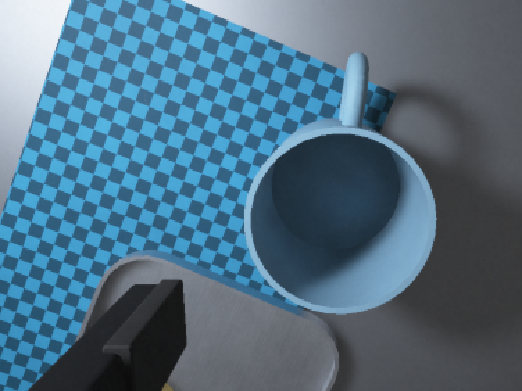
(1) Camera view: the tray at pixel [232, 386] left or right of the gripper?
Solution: left
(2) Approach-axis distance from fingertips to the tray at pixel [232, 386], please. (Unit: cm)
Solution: 19 cm
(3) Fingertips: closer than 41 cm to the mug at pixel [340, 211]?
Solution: yes
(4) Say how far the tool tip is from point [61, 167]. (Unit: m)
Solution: 0.26 m
